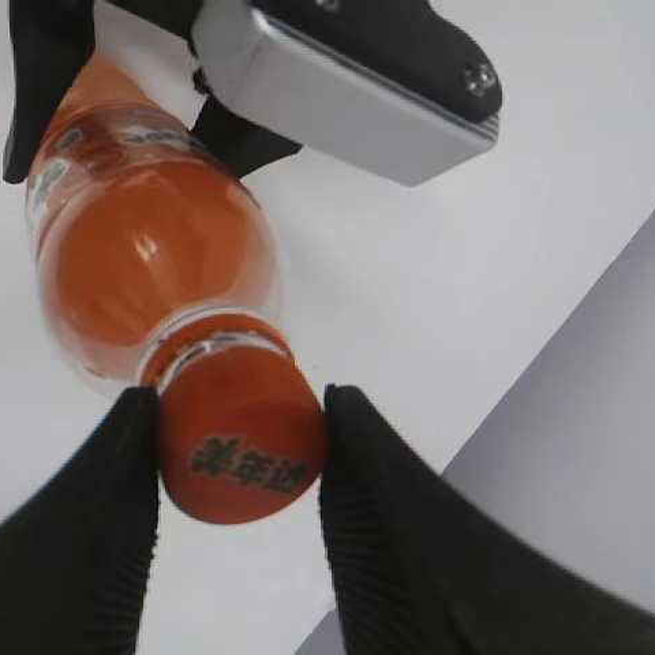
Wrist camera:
Which of these is closer to the viewer: the small orange cap at pixel (242, 433) or the bottle?
[A] the bottle
[B] the small orange cap
=> B
In this image, is the small orange cap at pixel (242, 433) narrower than 1 cm?
[A] Yes
[B] No
=> B
Estimate, in the real 3D scene, the distance from the small orange cap at pixel (242, 433) to the bottle at pixel (154, 244).
[A] 5 cm
[B] 3 cm
=> A
